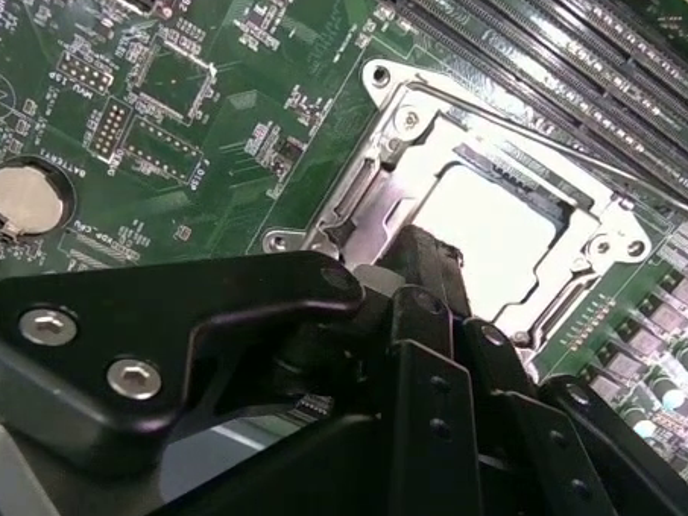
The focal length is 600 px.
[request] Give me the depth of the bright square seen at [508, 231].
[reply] 6.8 in.
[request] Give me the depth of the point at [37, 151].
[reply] 6.8 in.
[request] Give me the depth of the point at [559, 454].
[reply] 3.4 in.
